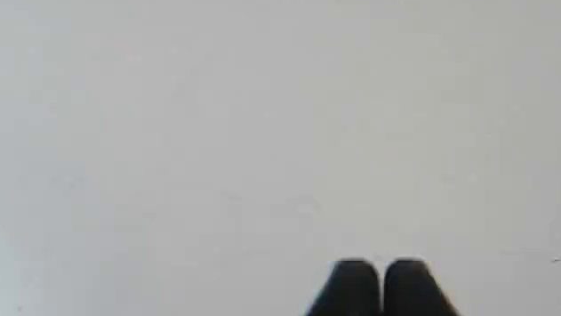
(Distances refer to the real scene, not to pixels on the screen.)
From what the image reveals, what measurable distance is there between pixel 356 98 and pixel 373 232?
75 millimetres

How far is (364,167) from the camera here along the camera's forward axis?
13.68 inches

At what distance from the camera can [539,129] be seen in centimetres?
35.3

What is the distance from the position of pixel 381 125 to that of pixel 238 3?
110mm

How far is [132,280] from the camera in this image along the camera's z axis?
322mm

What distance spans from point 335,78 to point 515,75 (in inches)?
3.41

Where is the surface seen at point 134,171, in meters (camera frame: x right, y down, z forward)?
(-0.062, 0.006, 0.356)

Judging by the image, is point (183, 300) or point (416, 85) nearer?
point (183, 300)

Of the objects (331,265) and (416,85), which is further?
(416,85)

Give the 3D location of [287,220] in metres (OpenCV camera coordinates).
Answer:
(0.003, 0.026, 0.333)

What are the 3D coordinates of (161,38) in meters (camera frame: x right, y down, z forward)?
(-0.059, -0.059, 0.406)

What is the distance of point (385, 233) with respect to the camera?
0.33 metres

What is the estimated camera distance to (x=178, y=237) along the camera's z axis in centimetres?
33.2

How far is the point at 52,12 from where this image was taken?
1.389 feet

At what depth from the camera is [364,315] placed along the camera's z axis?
95 mm

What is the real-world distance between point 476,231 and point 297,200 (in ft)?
0.25

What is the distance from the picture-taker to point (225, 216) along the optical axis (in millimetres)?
337

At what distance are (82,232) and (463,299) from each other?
0.15 meters

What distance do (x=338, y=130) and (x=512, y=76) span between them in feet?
0.29

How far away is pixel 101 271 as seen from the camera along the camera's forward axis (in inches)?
12.84

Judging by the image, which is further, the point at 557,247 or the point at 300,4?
the point at 300,4
